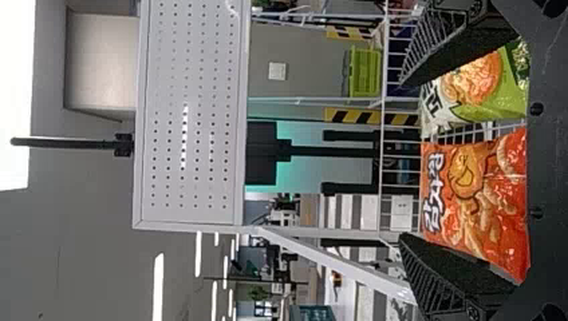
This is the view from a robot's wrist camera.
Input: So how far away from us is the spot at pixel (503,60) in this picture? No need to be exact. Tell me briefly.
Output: About 31 centimeters.
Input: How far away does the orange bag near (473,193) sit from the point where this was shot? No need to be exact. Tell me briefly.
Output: About 33 centimeters from the camera.
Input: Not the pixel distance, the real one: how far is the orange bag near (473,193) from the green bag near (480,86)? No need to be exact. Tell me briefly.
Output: Straight line: 12 centimeters.
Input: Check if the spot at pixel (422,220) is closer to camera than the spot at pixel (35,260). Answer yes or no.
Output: Yes.
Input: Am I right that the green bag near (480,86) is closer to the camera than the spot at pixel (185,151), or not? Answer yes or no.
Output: Yes.
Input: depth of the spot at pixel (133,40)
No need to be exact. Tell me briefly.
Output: About 211 centimeters.
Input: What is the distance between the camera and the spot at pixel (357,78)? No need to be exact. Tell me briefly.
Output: Roughly 189 centimeters.
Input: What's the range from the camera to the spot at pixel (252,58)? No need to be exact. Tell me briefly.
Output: It's about 216 centimeters away.
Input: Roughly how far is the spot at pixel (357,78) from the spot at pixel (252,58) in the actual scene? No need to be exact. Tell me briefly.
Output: Around 79 centimeters, point to point.
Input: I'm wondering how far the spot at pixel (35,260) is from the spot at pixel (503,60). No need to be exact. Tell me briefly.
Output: Straight line: 264 centimeters.
